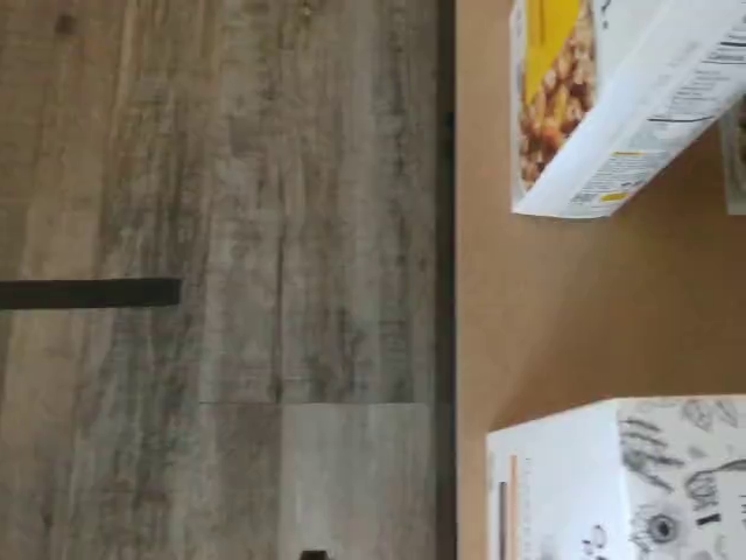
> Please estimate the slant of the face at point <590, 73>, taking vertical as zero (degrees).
About 2 deg.
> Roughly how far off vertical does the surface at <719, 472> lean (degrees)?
About 85 deg.
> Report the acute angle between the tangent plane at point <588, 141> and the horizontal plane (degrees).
About 90 deg.
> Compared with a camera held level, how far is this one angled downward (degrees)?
About 74 deg.
